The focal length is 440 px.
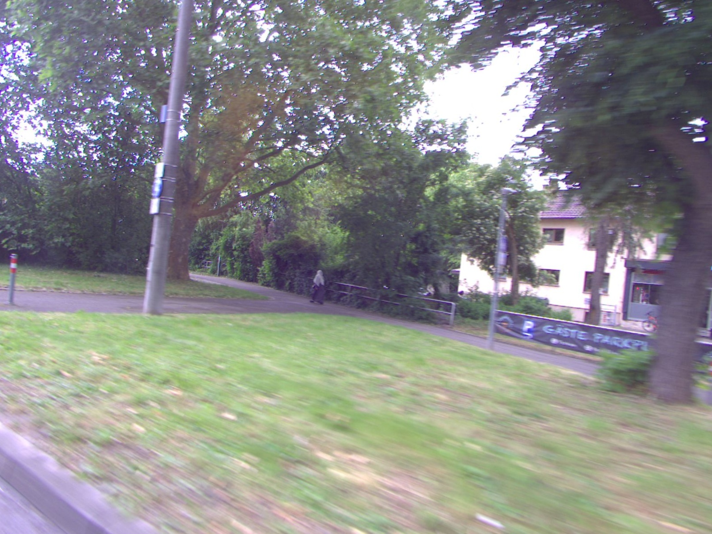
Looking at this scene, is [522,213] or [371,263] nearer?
[371,263]

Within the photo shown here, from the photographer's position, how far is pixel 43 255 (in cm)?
1936

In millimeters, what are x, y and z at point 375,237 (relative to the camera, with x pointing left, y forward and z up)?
(-866, 19675, 1274)

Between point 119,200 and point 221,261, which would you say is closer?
point 119,200

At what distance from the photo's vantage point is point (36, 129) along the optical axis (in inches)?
730

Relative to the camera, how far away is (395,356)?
776 centimetres

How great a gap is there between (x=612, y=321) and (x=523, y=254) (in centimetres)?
894

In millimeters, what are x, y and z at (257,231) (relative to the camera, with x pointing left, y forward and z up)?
(6580, 29551, 2296)

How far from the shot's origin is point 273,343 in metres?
7.50

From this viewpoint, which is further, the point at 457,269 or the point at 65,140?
the point at 457,269

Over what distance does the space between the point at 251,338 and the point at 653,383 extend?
22.1 feet

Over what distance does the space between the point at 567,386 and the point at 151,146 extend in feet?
61.0

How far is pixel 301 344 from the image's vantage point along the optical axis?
780 cm

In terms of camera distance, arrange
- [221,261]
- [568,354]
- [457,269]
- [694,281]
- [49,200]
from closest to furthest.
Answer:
1. [694,281]
2. [568,354]
3. [49,200]
4. [221,261]
5. [457,269]

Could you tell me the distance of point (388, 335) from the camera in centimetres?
1085

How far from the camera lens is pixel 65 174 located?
17.6 m

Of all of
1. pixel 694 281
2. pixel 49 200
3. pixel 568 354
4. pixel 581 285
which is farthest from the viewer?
pixel 581 285

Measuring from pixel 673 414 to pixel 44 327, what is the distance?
8.80 m

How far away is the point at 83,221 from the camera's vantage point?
1972cm

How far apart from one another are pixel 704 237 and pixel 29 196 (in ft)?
70.1

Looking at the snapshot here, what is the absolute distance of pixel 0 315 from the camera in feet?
22.7

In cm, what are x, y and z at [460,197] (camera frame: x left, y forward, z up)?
(-475, 1999, 302)

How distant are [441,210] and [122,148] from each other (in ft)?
49.5
